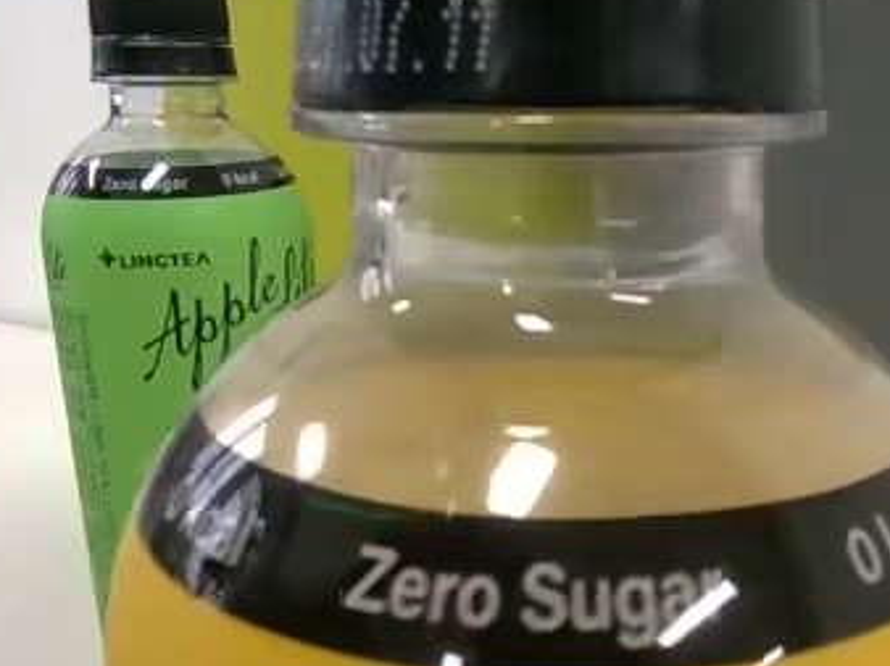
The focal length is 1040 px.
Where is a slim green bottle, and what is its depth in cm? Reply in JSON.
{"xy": [169, 235], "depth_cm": 22.5}
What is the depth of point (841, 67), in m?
0.272
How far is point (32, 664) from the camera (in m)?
0.341
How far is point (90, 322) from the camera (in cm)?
23.0
